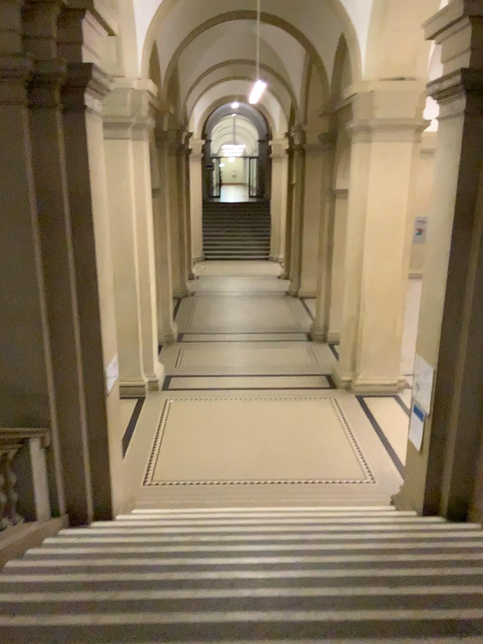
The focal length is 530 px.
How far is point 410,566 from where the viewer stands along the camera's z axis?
304 centimetres

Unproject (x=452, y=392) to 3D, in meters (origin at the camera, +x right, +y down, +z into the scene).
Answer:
(1.85, 0.67, 4.62)

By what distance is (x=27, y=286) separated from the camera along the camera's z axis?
4098 millimetres

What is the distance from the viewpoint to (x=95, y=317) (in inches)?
176

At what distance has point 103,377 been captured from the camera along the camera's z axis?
4.66 metres

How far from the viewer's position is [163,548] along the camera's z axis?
349cm

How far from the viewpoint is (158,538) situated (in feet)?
12.3

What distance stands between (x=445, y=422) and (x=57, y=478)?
3371 mm

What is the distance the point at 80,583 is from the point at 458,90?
430 cm

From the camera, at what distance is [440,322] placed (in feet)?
15.0

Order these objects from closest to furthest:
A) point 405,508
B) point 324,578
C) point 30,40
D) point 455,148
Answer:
1. point 324,578
2. point 30,40
3. point 455,148
4. point 405,508

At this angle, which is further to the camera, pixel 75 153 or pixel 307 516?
pixel 307 516

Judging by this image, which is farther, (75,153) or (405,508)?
(405,508)

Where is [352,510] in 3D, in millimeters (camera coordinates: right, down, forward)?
(990, 1735, 4711)

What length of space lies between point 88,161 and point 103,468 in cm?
265

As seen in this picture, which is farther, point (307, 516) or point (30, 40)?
point (307, 516)

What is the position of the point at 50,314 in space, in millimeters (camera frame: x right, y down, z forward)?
(-1519, -4, 4246)

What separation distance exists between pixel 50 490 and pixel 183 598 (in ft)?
7.24

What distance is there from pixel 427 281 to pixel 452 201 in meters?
0.73

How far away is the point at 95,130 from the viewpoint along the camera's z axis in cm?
420

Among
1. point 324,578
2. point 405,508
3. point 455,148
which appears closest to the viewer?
point 324,578

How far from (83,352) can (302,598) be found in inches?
110

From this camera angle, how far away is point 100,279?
445 centimetres
